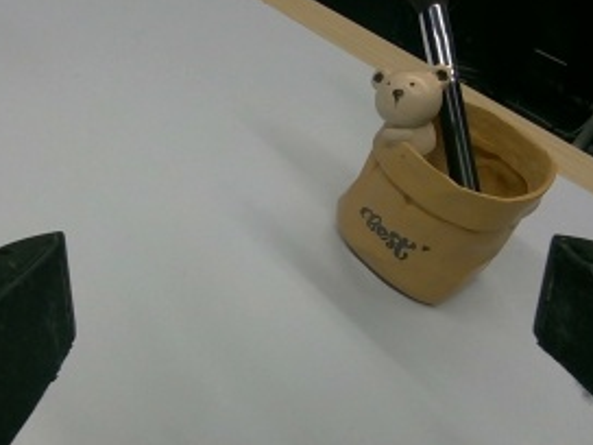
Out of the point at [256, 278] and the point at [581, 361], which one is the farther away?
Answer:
the point at [256, 278]
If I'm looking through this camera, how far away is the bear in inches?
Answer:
about 7.8 inches
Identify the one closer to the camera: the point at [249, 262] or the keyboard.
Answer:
I don't see a keyboard.
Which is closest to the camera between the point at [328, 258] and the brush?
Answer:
the brush
